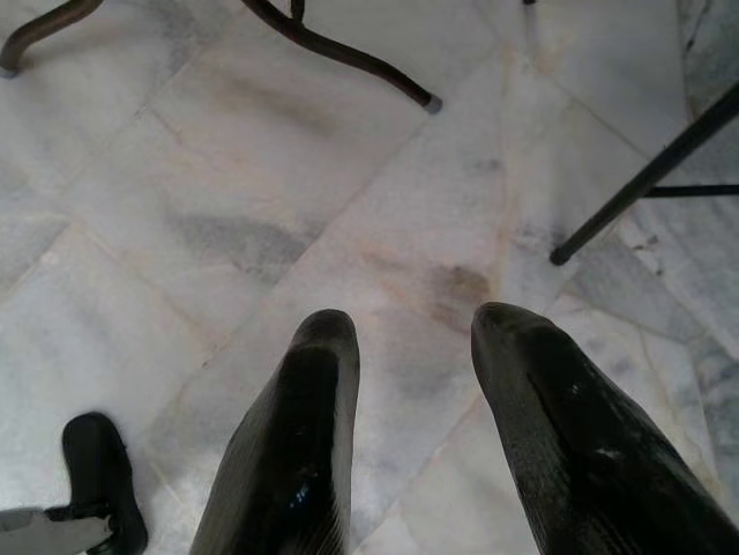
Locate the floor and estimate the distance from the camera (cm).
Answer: <232, 208>, 66.5 centimeters
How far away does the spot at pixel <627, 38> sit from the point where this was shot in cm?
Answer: 81.1 centimeters
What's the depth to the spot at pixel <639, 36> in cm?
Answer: 81.8 centimeters
